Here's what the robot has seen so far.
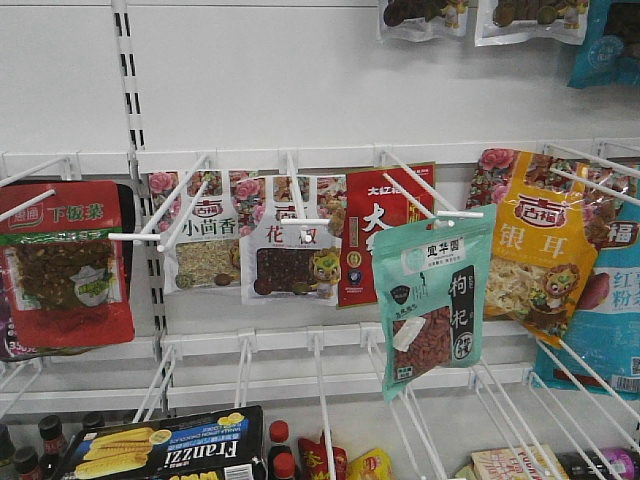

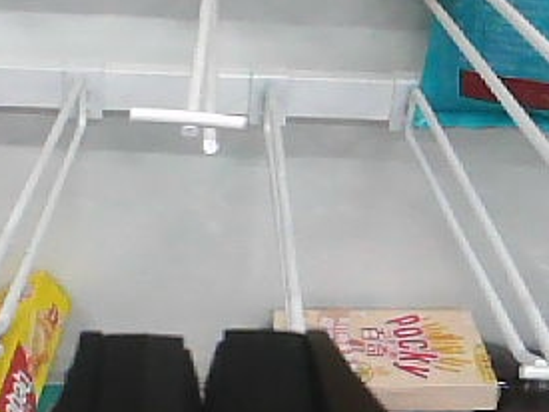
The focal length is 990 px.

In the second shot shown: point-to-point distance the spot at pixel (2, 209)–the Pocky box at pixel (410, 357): 31.2 cm
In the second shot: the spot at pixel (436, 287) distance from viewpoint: 76.6 cm
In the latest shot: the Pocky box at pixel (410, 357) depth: 72.1 cm
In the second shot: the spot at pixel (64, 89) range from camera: 63.8 cm
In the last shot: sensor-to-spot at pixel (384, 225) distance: 73.8 cm
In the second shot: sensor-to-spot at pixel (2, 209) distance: 70.6 cm
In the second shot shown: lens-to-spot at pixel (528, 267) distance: 76.5 cm
